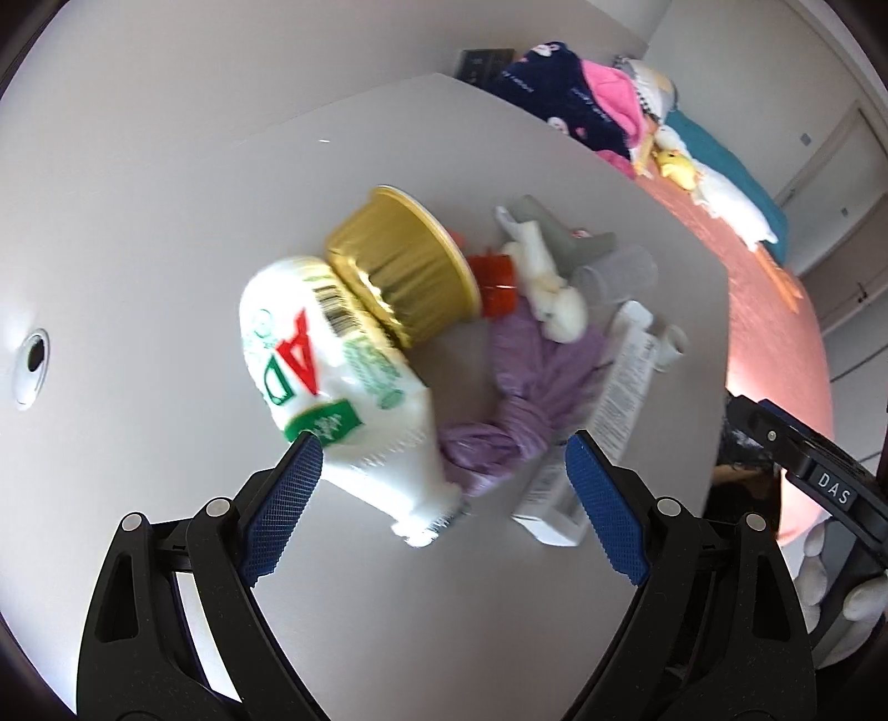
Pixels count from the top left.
A gripper closing on the gold foil cup needs an opening of about 4 cm.
The distance from the camera to the gold foil cup comes out to 13 cm.
